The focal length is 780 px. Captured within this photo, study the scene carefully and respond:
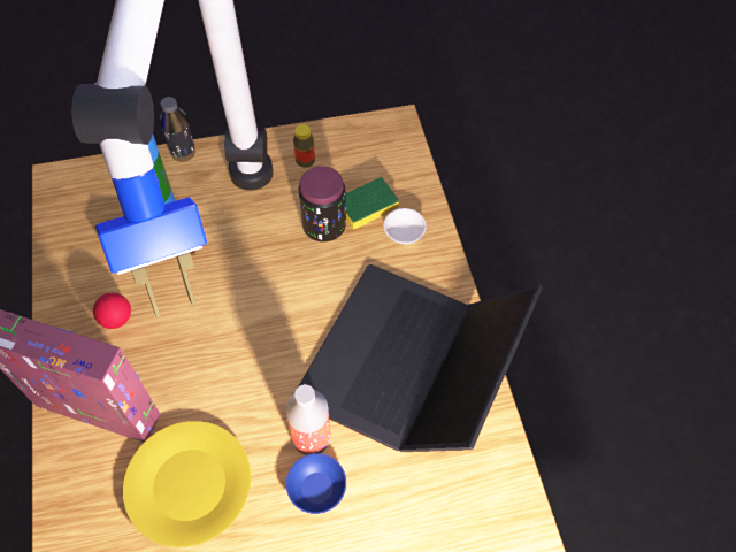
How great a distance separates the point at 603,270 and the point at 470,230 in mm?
453

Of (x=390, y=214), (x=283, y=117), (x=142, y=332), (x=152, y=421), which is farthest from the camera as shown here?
(x=283, y=117)

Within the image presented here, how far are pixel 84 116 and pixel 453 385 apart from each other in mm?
724

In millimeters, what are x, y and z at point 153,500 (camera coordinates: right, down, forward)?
(-350, 367, 1266)

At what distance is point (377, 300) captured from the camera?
1.454 m

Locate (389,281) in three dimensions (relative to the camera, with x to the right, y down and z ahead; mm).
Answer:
(40, 10, 1476)

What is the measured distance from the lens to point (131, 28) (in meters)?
0.903

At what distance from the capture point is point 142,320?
144.1cm

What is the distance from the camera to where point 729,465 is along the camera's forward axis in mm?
2219

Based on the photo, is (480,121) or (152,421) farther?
(480,121)

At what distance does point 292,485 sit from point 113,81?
70.2 centimetres

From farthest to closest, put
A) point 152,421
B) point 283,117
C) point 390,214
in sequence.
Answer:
point 283,117
point 390,214
point 152,421

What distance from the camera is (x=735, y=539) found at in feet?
6.929

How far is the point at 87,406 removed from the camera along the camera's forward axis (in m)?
1.236

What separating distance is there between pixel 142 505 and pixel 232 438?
6.94 inches

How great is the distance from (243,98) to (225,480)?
2.179ft

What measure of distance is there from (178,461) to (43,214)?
0.610 metres

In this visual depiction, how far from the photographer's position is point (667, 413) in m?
2.297

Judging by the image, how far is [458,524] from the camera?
125.6 cm

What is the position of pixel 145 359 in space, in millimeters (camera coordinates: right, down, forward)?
(-402, 151, 1401)

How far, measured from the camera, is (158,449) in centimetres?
130.2

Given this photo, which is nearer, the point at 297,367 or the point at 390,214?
the point at 297,367
